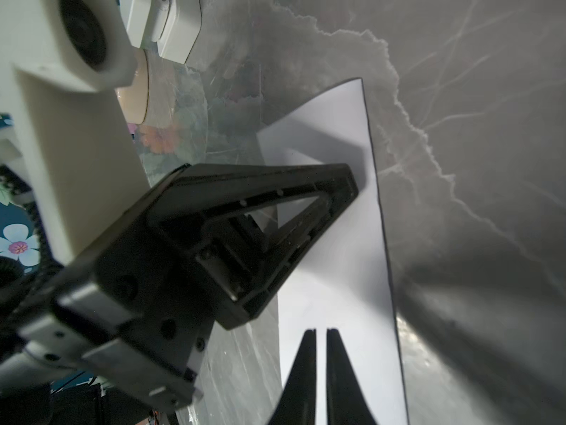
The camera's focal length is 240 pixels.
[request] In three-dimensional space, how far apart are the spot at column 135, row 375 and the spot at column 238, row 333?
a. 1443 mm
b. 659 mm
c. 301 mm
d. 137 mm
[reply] d. 137 mm
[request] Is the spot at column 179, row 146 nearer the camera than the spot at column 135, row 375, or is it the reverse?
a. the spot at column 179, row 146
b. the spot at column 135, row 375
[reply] b. the spot at column 135, row 375
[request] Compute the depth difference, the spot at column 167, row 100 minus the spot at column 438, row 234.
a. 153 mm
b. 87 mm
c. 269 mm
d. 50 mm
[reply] c. 269 mm
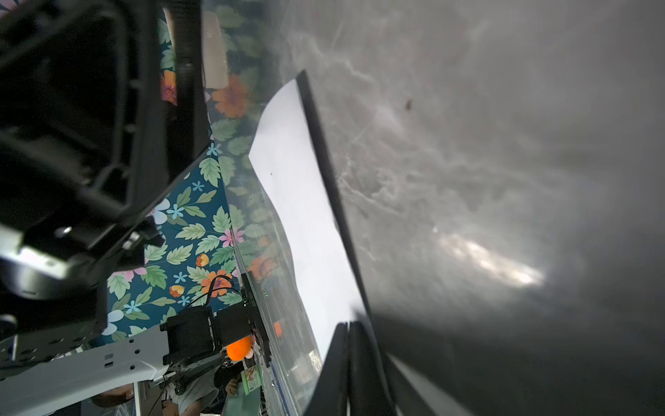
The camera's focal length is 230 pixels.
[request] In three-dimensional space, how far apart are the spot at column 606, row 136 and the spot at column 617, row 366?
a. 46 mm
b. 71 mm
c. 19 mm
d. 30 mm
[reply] d. 30 mm
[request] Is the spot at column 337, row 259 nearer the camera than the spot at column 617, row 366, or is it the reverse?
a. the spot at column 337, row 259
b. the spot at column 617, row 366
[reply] b. the spot at column 617, row 366
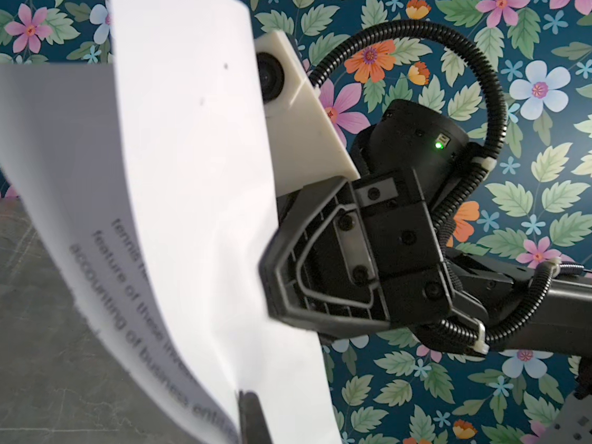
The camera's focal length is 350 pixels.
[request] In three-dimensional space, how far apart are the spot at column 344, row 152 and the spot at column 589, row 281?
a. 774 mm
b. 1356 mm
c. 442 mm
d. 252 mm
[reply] d. 252 mm
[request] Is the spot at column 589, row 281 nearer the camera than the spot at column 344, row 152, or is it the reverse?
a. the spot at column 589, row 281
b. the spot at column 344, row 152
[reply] b. the spot at column 344, row 152
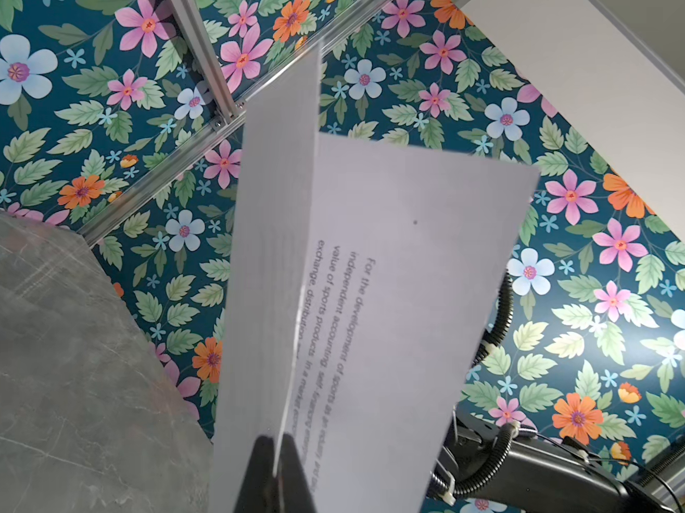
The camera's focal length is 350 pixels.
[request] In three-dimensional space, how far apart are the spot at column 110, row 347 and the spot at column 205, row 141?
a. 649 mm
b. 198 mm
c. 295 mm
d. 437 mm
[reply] d. 437 mm
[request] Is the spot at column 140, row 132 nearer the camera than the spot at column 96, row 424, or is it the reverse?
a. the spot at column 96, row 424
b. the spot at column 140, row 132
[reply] a. the spot at column 96, row 424
